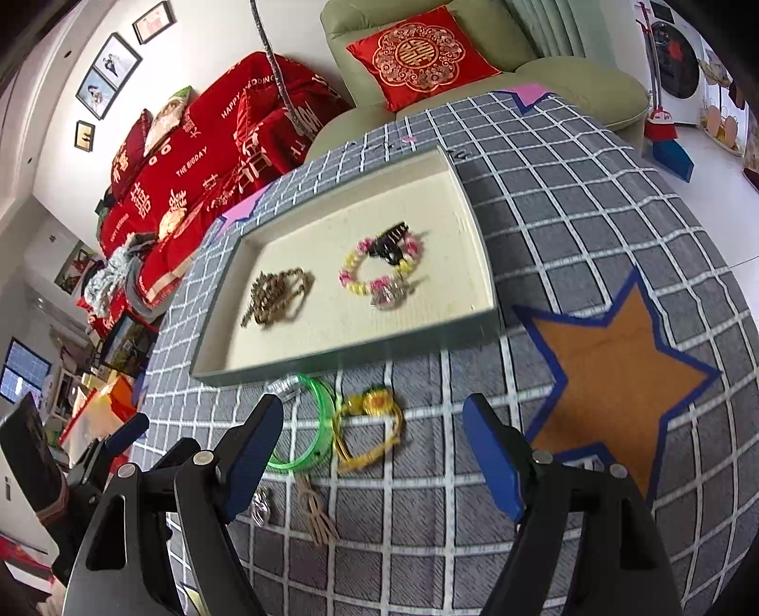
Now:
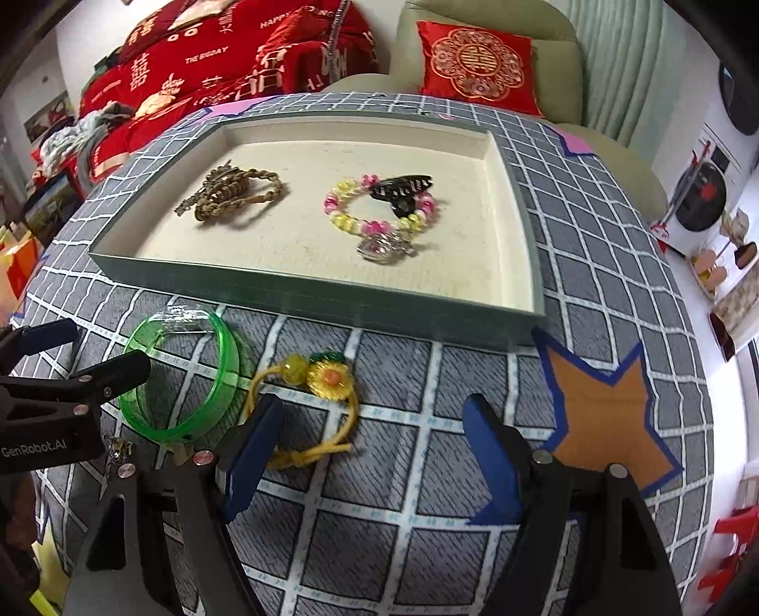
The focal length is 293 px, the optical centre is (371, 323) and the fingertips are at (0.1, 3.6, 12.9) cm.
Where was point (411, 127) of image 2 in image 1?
[381, 175]
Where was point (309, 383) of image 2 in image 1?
[365, 410]
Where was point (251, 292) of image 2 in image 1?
[316, 363]
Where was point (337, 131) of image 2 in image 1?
[329, 205]
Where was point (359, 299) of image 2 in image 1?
[385, 342]
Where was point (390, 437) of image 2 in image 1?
[426, 427]
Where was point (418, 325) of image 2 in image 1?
[428, 344]
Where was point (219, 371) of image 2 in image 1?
[320, 419]
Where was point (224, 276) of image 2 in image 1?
[292, 364]
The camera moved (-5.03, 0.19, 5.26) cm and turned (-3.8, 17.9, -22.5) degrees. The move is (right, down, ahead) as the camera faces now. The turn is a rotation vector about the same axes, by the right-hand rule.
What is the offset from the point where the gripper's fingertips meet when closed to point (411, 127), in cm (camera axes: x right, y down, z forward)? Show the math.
Match in image 1: (381, 175)
Lens distortion: large, but it mostly cancels out here
With the camera's turn undone = (381, 175) rotated by (3.8, -17.9, 22.5) degrees = (352, 147)
Shift in x = 352 − 411 = -59 px
Pixels from centre = 352 − 371 = -19 px
Depth = (focal length × move right − pixels from centre × move ahead) ÷ shift = (293 × (-5.03) − (-19) × 5.26) ÷ (-59) = (-1473.79 − (-99.94)) ÷ (-59) = -1373.85 ÷ (-59) = 23.3 cm
Right of the camera ≈ 3.9 cm
Down from the camera ≈ -18.9 cm
From the fingertips = (right, down, depth) − fingertips = (3.9, -18.9, 23.3) − (0.1, 3.6, 12.9) = (3.8, -22.5, 10.4) cm
Between the fingers? no
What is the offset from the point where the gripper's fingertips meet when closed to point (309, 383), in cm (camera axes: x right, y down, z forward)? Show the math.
Match in image 1: (365, 410)
Lens distortion: small
With the camera's turn undone = (365, 410) rotated by (3.8, -17.9, 22.5) degrees = (241, 367)
Shift in x = 241 − 309 = -68 px
Pixels from centre = 241 − 371 = -130 px
Depth = (focal length × move right − pixels from centre × move ahead) ÷ shift = (293 × (-5.03) − (-130) × 5.26) ÷ (-68) = (-1473.79 − (-683.8)) ÷ (-68) = -789.99 ÷ (-68) = 11.6 cm
Right of the camera ≈ -2.6 cm
Down from the camera ≈ 2.5 cm
From the fingertips = (right, down, depth) − fingertips = (-2.6, 2.5, 11.6) − (0.1, 3.6, 12.9) = (-2.7, -1.1, -1.3) cm
Between the fingers? maybe
